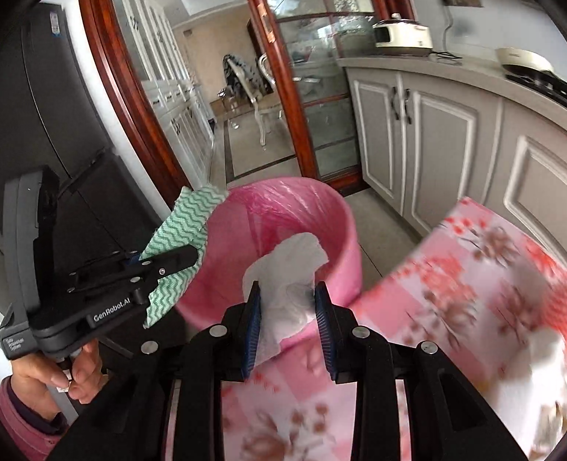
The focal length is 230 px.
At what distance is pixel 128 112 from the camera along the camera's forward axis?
743 mm

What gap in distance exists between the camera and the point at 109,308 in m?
0.089

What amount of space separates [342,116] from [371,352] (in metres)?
1.339

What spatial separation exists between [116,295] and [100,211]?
0.792m

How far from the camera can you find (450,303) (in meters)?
0.195

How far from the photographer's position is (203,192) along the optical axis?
8.15 inches

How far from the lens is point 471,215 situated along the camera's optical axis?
26.6 cm

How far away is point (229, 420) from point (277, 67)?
119.4 centimetres

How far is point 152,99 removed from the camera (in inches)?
41.26

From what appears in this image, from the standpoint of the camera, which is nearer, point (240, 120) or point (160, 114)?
point (160, 114)

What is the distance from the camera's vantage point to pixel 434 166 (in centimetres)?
61.0

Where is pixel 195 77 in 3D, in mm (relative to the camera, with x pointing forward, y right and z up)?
(3791, -1889, 3276)

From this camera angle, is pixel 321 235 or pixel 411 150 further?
pixel 411 150

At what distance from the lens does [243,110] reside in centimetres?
421.3

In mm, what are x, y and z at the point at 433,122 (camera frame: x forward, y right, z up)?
(521, 452, 329)

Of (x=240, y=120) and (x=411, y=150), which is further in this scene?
(x=240, y=120)

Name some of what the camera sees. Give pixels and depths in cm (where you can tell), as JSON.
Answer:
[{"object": "pink floral cloth", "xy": [450, 285], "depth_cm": 21.0}, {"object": "crumpled white tissue", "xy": [285, 278]}]

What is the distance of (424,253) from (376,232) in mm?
856
